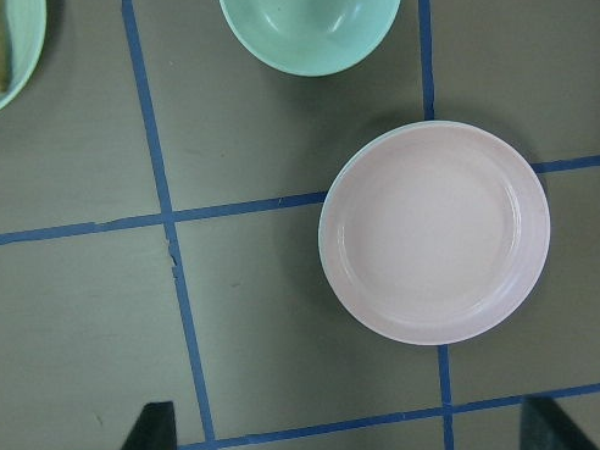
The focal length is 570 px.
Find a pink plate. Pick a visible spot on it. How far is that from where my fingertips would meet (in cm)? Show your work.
Where the fingertips would meet: pixel (344, 412), depth ≈ 16.0 cm
Pink plate: pixel (434, 222), depth ≈ 51.4 cm
Forward = object depth - fingertip depth = 51.4 - 16.0 = 35.4 cm
Right of the fingertips ≈ 10.9 cm
Down from the fingertips ≈ -4.6 cm
Total distance = sqrt(forward^2 + right^2 + down^2) = sqrt(35.4^2 + 10.9^2 + (-4.6)^2) = 37.3 cm
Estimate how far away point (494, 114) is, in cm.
50.0
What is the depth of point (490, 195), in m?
0.51
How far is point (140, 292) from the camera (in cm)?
52.0
